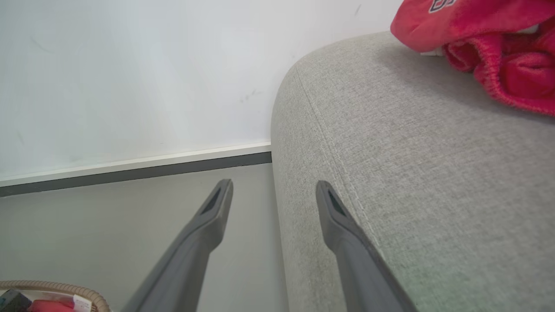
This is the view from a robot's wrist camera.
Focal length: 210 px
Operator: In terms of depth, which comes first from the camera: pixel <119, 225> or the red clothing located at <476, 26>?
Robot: The red clothing located at <476, 26>
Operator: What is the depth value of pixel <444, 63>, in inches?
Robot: About 6 in
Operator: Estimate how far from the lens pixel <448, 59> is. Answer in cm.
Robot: About 14 cm
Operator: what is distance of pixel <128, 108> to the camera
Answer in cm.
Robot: About 46 cm
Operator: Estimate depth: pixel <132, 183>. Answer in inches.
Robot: About 24 in
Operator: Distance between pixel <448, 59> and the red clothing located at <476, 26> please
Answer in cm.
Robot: About 5 cm
